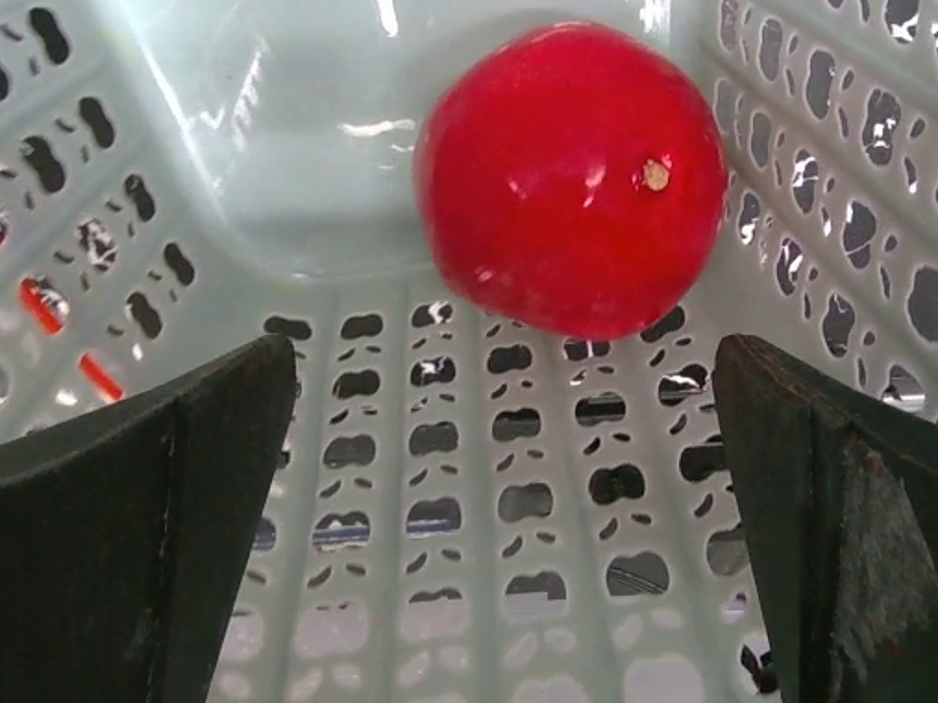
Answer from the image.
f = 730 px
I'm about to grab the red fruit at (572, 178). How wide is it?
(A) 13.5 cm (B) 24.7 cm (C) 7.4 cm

C

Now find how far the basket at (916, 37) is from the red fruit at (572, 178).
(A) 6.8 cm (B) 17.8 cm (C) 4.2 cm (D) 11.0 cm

A

